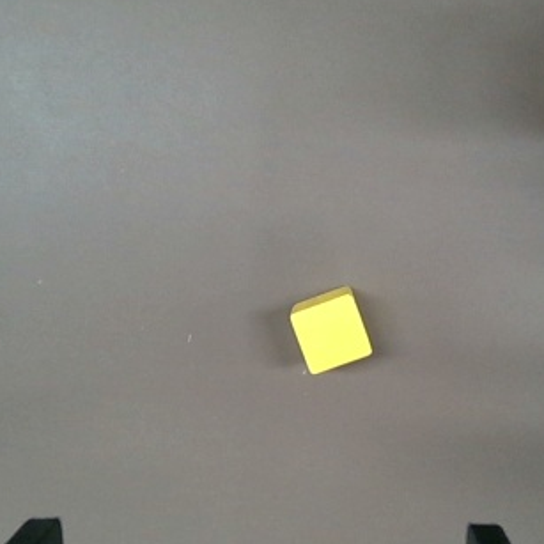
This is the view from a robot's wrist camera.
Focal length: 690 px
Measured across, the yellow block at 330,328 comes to 2 in.
